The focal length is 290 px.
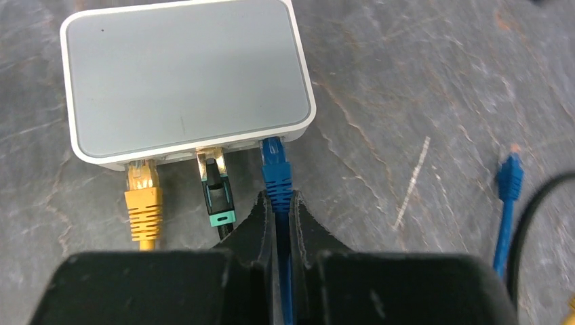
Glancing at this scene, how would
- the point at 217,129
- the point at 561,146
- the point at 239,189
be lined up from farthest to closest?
the point at 561,146
the point at 239,189
the point at 217,129

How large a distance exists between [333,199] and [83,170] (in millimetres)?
130

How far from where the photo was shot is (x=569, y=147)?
0.784 feet

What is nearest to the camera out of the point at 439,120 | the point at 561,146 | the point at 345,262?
the point at 345,262

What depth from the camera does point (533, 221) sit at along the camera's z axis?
21.4 centimetres

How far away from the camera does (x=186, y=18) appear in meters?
0.128

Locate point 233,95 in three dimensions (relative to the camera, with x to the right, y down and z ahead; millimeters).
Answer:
(-23, -29, 125)

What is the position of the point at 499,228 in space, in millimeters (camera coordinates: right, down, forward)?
(144, 44, 196)

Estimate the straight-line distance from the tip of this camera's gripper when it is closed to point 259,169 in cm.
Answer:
2.3

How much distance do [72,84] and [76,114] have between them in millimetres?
13

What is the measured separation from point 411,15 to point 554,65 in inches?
5.77

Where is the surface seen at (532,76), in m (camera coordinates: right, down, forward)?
(0.204, -0.072, 0.240)

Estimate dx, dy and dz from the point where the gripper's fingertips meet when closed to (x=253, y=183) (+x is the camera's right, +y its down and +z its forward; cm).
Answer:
(-1.6, -0.6, 1.1)

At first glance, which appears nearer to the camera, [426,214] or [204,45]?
[204,45]

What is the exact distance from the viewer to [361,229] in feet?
0.569

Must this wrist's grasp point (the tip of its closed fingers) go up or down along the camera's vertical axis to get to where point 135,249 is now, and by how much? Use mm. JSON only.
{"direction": "down", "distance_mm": 24}

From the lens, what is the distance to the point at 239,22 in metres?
0.131

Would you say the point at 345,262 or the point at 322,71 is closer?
the point at 345,262

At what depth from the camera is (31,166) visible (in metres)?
0.132

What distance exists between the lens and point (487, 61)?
0.749 ft

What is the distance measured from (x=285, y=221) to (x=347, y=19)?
0.505 feet

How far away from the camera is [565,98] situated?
248 mm

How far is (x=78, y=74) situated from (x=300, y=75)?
93 mm

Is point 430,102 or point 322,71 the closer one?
point 322,71

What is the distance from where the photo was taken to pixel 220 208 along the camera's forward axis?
127 millimetres

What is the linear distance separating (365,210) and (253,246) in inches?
4.46

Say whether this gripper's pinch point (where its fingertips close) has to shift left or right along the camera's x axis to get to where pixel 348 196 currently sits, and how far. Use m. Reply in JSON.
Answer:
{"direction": "right", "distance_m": 0.038}
